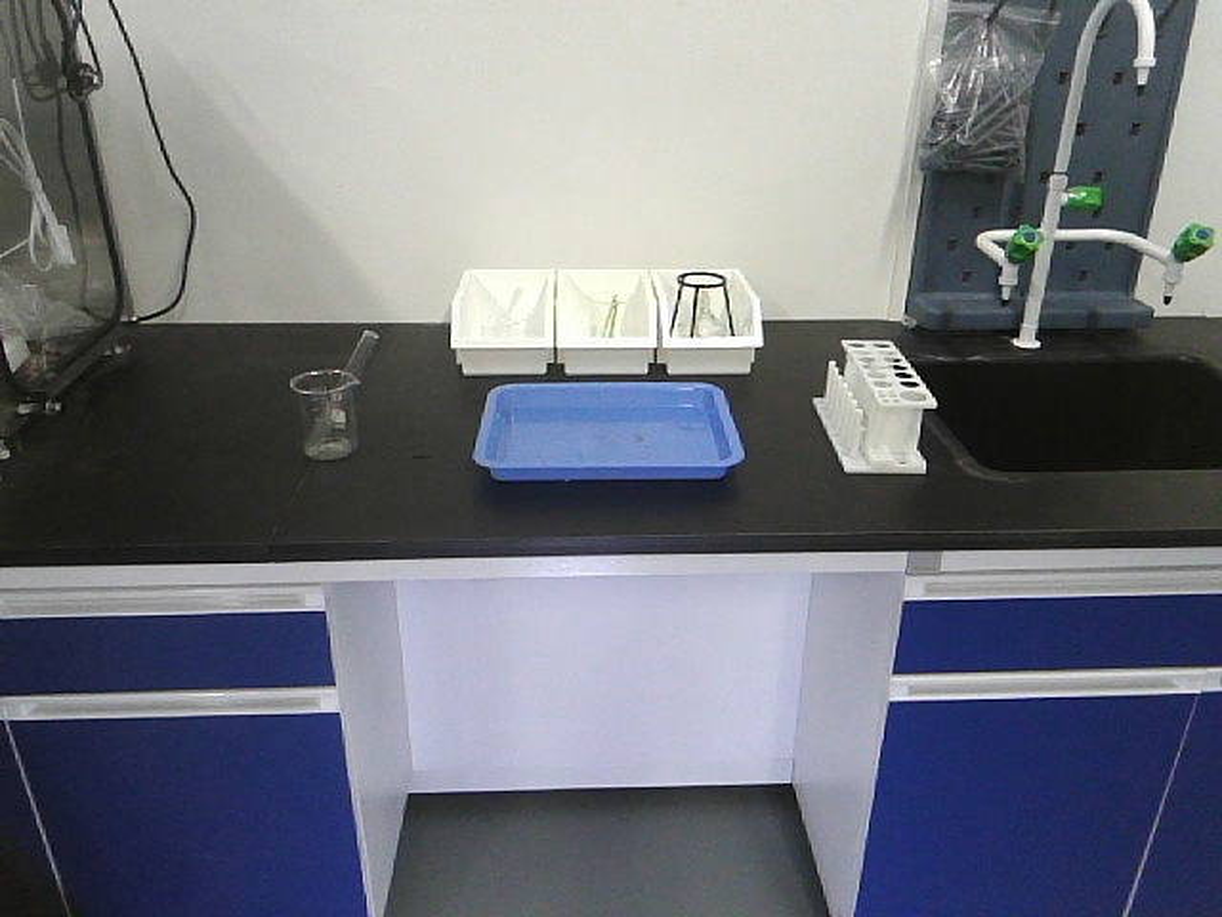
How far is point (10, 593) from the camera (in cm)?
105.3
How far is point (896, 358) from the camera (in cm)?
126.8
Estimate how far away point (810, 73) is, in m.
1.541
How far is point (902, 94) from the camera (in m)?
1.560
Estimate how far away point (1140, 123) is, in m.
1.536
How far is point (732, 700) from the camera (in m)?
1.594
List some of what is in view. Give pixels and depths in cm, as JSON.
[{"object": "clear glass test tube", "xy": [340, 415], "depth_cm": 121.0}, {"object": "clear glass beaker", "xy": [331, 428], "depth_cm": 121.6}, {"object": "black wire tripod stand", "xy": [695, 281], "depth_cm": 158.8}, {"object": "equipment stand at left", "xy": [65, 302], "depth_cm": 163.5}, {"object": "plastic bag of pegs", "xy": [988, 58], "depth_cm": 149.7}, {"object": "grey pegboard drying rack", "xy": [1123, 134], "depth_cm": 154.6}]
